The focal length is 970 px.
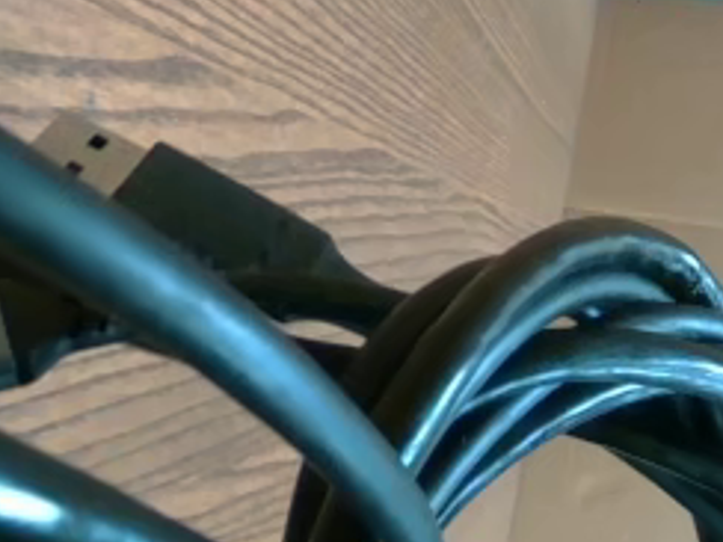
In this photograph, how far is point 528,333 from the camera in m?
0.097

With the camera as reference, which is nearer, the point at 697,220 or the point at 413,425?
the point at 413,425

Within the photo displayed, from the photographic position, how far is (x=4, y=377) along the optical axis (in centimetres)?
12.1

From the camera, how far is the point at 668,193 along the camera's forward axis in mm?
940

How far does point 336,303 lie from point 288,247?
12mm

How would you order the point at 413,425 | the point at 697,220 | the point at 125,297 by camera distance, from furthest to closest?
1. the point at 697,220
2. the point at 413,425
3. the point at 125,297

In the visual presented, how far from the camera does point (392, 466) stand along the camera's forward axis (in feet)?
0.249

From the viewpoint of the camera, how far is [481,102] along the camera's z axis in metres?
0.577

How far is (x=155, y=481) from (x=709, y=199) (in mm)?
776

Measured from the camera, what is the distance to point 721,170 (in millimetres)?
924

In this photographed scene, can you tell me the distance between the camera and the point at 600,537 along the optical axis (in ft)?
3.125

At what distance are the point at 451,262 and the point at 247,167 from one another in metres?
0.280

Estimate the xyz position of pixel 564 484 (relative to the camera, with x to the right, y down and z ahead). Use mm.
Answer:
(205, 217, 964)

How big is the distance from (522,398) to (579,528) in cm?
91.9

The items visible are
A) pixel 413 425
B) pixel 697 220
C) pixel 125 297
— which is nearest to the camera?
pixel 125 297

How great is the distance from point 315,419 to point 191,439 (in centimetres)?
22.4

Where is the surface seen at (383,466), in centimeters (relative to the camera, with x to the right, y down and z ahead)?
(0.2, 1.5, 7.5)

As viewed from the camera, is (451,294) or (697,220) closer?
(451,294)

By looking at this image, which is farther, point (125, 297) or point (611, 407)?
point (611, 407)

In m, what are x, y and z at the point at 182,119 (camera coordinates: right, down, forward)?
(-0.047, -0.039, 0.258)

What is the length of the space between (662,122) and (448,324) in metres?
0.908

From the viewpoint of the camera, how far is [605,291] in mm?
106

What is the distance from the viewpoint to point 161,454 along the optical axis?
26.9cm
